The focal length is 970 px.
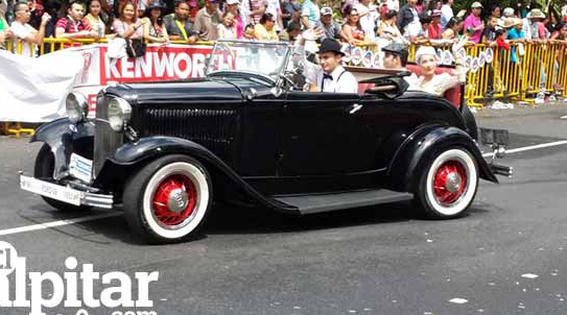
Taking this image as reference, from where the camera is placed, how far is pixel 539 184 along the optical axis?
1012 cm

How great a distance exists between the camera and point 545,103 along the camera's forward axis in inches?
799

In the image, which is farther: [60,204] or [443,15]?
[443,15]

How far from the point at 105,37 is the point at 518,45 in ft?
31.1

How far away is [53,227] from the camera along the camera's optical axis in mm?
7498

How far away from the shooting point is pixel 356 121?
26.3 feet

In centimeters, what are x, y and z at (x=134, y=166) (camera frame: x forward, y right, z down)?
(688, -106, 6)

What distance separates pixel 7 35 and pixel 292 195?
645 centimetres

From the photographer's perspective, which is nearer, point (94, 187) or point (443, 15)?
point (94, 187)

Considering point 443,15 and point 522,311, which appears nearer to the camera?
point 522,311

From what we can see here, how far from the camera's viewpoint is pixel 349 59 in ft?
55.1

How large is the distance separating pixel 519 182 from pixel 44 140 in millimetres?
5001

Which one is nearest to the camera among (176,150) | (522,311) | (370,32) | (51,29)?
(522,311)

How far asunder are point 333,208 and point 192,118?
52.2 inches

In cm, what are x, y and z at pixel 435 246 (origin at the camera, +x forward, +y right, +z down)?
(724, 113, 66)

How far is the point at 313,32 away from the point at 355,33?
2046 millimetres

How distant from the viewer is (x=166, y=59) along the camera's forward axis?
46.2 feet

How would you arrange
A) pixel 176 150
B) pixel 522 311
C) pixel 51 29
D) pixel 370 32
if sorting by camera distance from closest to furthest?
1. pixel 522 311
2. pixel 176 150
3. pixel 51 29
4. pixel 370 32

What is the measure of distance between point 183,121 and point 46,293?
6.42 ft

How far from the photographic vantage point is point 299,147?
25.5 feet

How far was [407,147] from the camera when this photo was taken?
823cm

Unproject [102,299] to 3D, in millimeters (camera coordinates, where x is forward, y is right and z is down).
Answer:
(5661, -1054, 832)

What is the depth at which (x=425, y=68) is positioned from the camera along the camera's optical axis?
9.00 m
